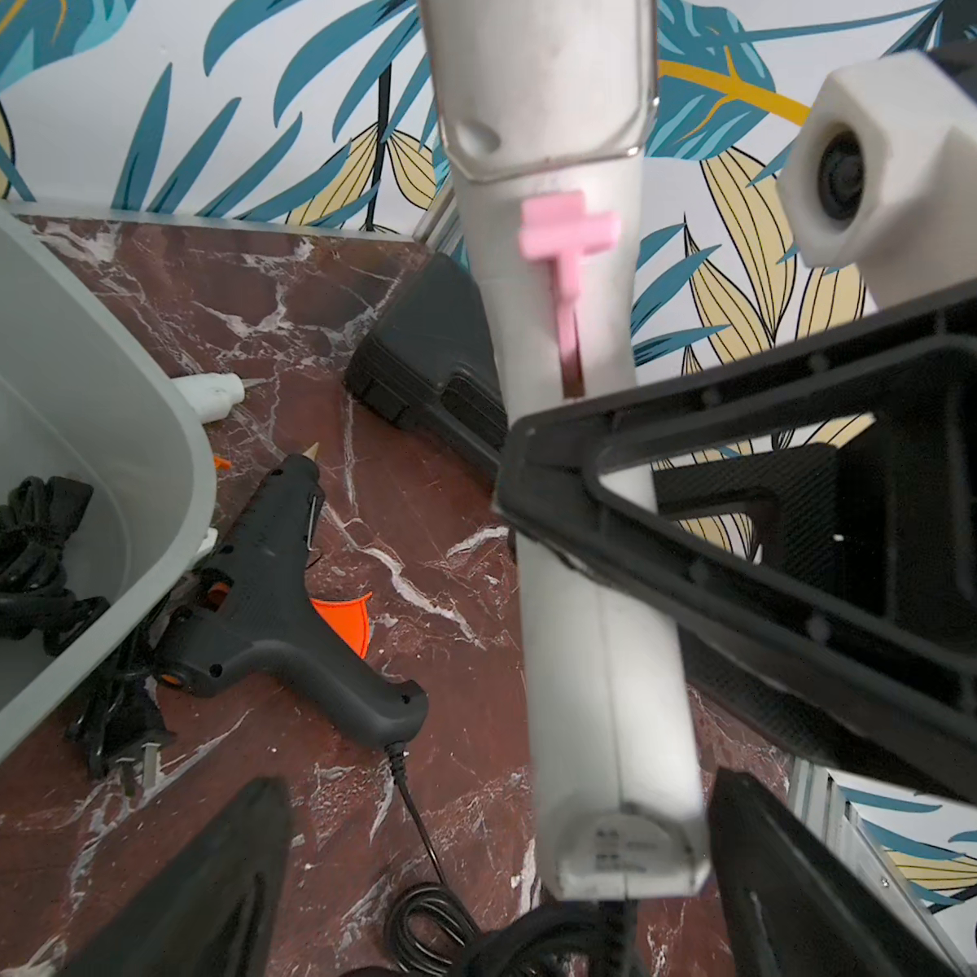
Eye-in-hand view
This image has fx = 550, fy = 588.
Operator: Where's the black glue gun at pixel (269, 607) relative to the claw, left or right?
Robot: left
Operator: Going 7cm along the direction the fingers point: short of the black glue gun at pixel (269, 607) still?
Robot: Yes.
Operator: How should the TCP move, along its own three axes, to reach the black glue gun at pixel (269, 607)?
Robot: Left 12.3cm; down 9.9cm; forward 17.2cm.
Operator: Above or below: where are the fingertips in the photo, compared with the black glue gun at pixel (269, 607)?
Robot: Below.
